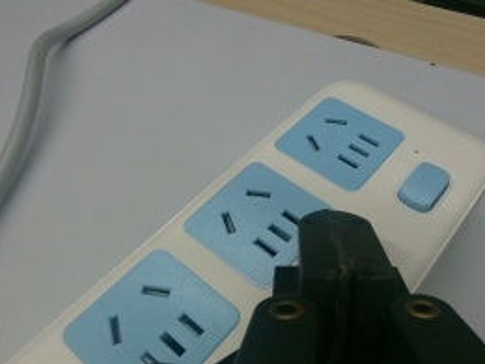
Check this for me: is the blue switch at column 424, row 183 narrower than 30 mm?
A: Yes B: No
A
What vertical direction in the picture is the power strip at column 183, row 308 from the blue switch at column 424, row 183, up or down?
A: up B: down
B
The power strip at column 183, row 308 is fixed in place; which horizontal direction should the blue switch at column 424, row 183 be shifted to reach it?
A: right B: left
B
